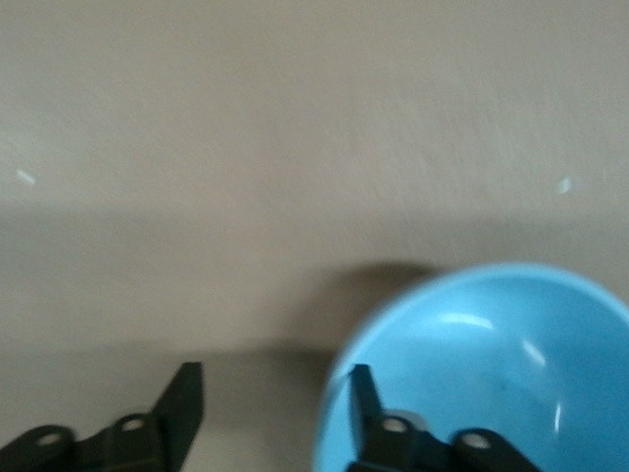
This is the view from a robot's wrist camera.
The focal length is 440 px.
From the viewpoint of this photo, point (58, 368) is 0.182 m away.
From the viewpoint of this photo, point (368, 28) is 0.187 m away.
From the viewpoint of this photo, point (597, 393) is 0.184 m away.
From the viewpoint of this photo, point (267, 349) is 0.192 m away.
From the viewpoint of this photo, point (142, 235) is 0.182 m away.
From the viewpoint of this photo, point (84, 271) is 0.181 m away.
